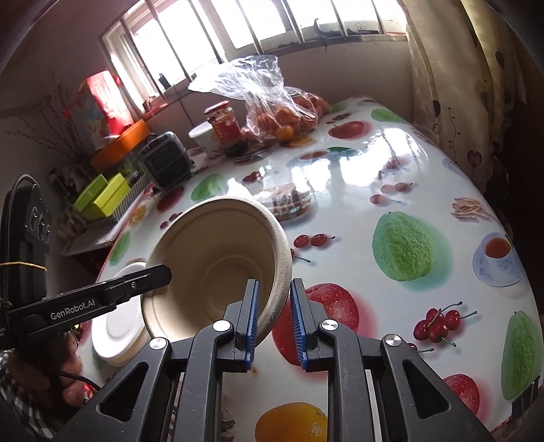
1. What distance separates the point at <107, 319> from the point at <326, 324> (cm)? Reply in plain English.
The actual distance between the point at <107, 319> and the point at <326, 324> is close to 36.4 cm.
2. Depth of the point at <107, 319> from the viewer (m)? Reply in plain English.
The distance between the lens and the point at <107, 319> is 0.249 m.
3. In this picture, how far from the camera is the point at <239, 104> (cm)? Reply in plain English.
The point at <239, 104> sits 63.5 cm from the camera.
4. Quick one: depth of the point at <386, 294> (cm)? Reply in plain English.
In camera coordinates, the point at <386, 294> has a depth of 16.8 cm.
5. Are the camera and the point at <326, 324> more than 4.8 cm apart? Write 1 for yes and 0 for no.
1
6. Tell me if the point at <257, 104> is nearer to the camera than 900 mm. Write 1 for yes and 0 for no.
1
